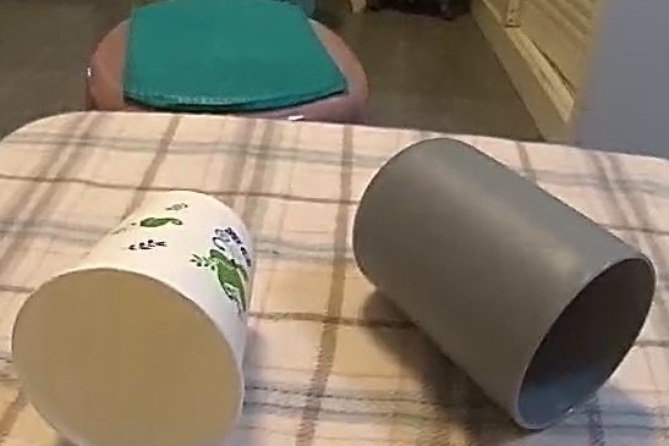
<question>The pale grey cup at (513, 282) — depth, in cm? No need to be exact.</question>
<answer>Approx. 23 centimetres.</answer>
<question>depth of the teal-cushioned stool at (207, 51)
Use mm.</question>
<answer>Approx. 668 millimetres.</answer>
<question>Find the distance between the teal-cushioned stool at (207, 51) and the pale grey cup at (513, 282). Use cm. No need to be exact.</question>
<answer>Approx. 50 centimetres.</answer>
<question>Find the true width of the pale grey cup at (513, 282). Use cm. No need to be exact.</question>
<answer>Approx. 7 centimetres.</answer>
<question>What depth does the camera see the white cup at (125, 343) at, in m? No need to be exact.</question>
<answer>Approx. 0.21 metres.</answer>
